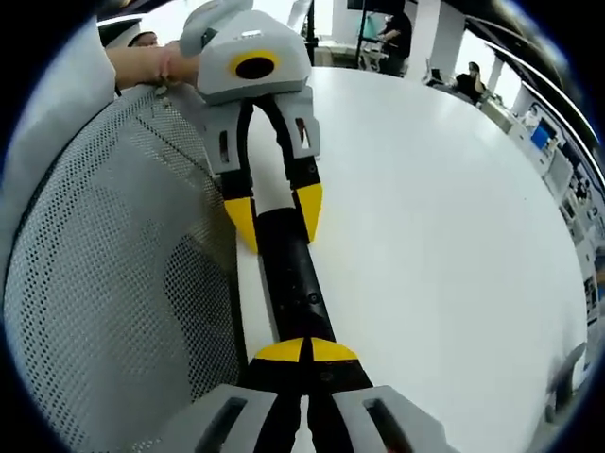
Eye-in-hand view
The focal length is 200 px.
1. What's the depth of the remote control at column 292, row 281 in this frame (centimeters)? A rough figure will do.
I'd say 15 cm.
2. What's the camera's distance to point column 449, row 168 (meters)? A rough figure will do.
Looks like 0.25 m.
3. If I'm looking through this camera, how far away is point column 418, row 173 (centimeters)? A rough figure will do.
Approximately 23 cm.
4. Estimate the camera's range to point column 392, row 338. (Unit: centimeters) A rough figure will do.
Close to 14 cm.
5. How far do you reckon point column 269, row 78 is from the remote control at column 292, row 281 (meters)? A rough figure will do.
~0.15 m
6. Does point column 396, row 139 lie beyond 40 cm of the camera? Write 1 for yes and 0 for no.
0
